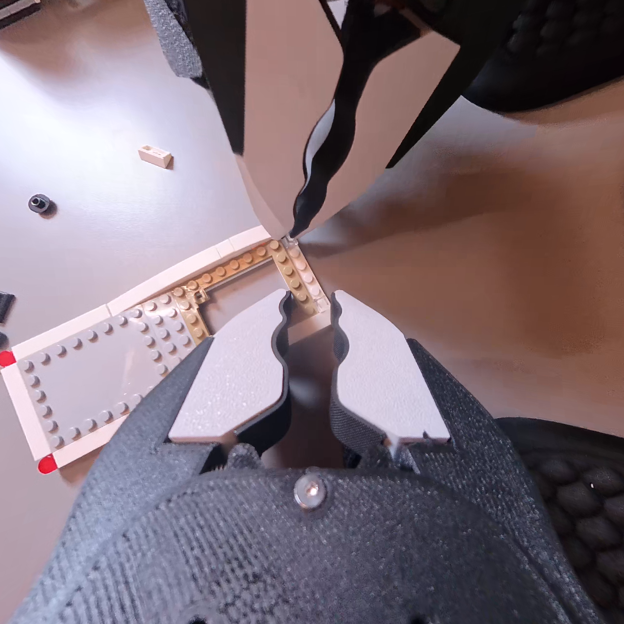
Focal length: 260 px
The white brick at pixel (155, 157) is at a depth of 15.0 cm.
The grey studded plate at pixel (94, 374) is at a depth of 13.3 cm.
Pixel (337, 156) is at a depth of 10.1 cm.
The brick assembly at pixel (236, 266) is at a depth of 14.1 cm.
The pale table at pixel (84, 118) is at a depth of 15.6 cm.
